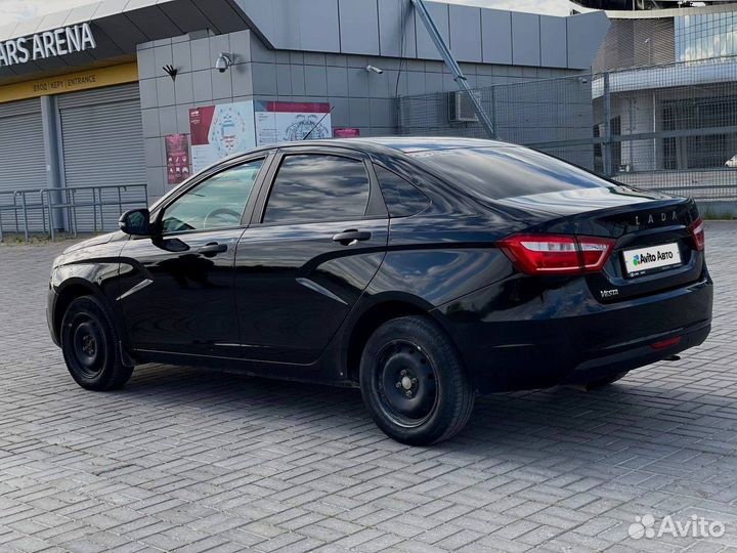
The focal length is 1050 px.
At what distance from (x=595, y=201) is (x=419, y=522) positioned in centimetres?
199

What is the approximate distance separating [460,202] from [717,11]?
7612 centimetres

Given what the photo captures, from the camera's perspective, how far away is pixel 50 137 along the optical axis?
27.9m

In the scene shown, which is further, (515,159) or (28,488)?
(515,159)

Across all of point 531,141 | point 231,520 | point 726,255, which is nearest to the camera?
point 231,520

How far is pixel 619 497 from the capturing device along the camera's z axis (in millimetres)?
4410

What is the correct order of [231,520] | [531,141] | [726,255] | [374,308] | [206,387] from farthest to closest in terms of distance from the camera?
1. [531,141]
2. [726,255]
3. [206,387]
4. [374,308]
5. [231,520]

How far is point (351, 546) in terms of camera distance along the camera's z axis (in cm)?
398

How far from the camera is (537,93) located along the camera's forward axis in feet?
68.9

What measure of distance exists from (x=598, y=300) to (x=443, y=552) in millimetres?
1606

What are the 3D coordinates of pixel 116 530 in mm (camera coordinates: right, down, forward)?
(-1028, 1036, 4297)

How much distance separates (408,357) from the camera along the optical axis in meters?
5.27

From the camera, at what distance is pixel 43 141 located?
94.0 ft

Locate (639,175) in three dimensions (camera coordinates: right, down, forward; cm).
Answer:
(505, -188, 1969)

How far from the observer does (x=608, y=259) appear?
4.99m

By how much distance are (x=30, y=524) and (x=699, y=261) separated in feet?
11.8

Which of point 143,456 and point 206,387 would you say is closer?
point 143,456

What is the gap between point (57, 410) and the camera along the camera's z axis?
21.9 feet

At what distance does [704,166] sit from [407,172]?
14793mm

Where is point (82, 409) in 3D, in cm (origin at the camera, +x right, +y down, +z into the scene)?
(-181, 84, 668)

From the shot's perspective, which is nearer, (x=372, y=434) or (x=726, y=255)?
(x=372, y=434)

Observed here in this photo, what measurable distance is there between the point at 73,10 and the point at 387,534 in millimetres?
21760

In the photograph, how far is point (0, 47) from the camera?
84.7ft
